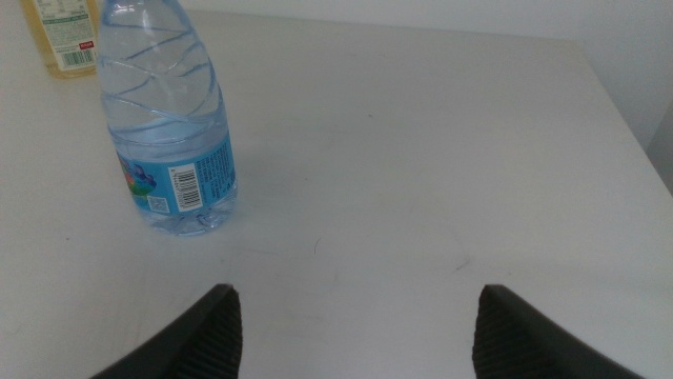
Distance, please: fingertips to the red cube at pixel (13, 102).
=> There isn't a red cube in this view.
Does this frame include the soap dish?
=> Nope
